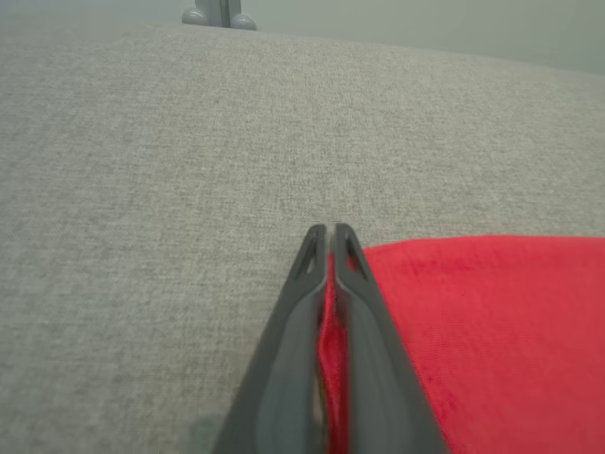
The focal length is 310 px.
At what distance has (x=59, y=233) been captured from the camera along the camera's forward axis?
95 mm

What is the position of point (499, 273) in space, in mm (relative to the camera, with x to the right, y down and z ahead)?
(63, 15, 95)

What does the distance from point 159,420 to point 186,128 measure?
0.331ft

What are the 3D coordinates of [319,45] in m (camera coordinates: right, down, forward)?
(0.010, -0.109, 0.178)

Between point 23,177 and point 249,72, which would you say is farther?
point 249,72

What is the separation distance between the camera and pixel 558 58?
0.45 metres

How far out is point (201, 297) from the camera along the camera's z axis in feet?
0.28

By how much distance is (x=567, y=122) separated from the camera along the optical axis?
154 millimetres

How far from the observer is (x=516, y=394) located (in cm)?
7.4

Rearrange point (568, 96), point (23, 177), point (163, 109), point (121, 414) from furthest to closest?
1. point (568, 96)
2. point (163, 109)
3. point (23, 177)
4. point (121, 414)

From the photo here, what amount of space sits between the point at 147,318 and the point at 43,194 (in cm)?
6.0

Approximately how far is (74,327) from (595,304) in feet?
0.49

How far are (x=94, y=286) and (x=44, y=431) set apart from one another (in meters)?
0.03

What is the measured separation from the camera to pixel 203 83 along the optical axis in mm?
145

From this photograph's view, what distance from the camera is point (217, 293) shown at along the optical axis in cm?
8.7

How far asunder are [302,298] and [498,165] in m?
0.11

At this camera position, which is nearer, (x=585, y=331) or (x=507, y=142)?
(x=585, y=331)

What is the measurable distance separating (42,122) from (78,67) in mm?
43

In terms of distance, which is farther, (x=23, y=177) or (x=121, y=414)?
(x=23, y=177)

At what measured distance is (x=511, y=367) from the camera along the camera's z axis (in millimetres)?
78

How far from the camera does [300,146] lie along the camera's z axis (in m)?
0.12

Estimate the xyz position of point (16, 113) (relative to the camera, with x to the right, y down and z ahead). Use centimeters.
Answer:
(-11.8, -4.7, 12.5)

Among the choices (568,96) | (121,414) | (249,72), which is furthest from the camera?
(568,96)
